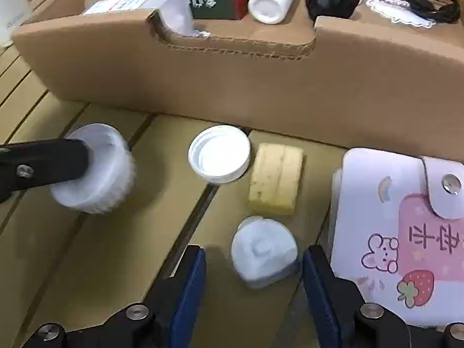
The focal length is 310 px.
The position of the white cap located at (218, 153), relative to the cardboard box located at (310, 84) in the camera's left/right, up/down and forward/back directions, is 3.9 cm to the left, 2.6 cm down and 2.6 cm forward.
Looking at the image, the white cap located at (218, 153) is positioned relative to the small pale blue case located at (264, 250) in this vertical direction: up.
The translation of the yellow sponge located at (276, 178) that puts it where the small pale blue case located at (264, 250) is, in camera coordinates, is 0.6 cm to the left, 2.8 cm down and 1.5 cm back.
